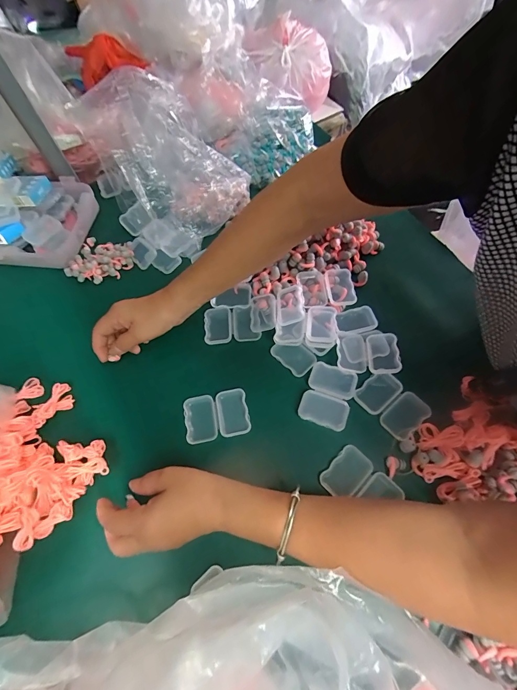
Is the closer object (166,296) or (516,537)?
(516,537)

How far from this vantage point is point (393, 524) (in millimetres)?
232

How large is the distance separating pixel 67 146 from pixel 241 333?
0.467 m

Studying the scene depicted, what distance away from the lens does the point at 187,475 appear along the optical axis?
30.9cm

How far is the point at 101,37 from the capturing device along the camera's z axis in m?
0.643

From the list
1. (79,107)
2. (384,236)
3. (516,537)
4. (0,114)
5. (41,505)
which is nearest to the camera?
(516,537)

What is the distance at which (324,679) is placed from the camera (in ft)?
0.702

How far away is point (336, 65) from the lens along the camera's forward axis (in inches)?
31.76

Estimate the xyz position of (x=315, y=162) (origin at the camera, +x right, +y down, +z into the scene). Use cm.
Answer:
(5.9, -19.0, 33.5)

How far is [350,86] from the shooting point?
789 mm

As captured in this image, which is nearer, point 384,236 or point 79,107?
point 79,107

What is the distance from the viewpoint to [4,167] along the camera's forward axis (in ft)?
1.757

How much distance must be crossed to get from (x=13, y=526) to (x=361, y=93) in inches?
42.26

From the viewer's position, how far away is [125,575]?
1.105 ft

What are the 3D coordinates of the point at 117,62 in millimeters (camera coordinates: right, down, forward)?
(-294, -589, 673)

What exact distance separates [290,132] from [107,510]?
0.634 metres

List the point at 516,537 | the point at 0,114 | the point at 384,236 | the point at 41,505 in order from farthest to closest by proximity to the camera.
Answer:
the point at 0,114 → the point at 384,236 → the point at 41,505 → the point at 516,537

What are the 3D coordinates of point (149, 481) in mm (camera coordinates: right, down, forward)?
(-109, 136, 321)

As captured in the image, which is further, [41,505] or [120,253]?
[120,253]

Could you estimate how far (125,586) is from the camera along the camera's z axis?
0.332 metres

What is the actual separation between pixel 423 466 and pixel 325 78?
819 mm

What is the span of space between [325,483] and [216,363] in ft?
0.708

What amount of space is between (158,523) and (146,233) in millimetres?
417
